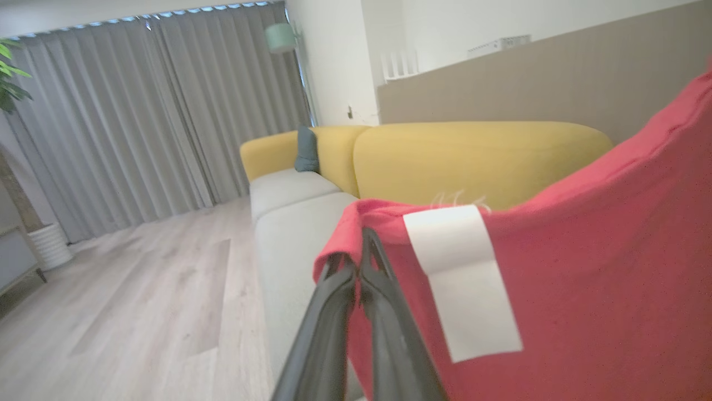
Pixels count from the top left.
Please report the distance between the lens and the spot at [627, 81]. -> Around 0.59 metres
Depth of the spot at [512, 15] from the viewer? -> Around 1.03 metres
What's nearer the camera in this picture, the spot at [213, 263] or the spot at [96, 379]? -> The spot at [96, 379]
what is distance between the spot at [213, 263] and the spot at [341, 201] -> Around 1.05 metres
